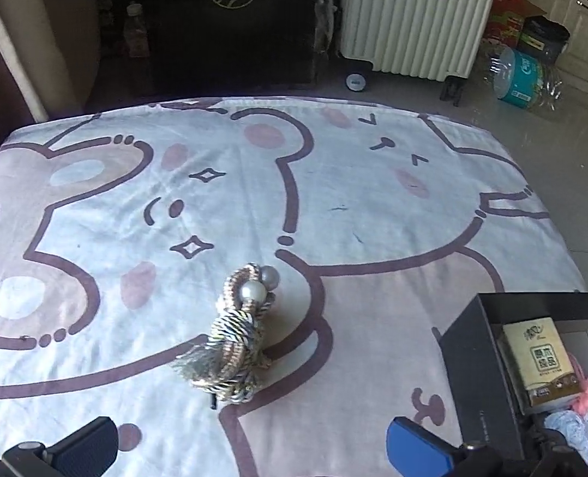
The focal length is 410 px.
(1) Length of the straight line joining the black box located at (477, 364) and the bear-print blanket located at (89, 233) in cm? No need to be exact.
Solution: 35
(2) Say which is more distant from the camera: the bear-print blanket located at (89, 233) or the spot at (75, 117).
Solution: spot at (75, 117)
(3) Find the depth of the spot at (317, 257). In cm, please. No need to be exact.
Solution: 35
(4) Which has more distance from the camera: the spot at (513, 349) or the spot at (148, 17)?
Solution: spot at (148, 17)
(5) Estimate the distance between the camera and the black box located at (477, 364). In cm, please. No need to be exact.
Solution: 25
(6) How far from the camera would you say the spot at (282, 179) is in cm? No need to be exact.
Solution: 42
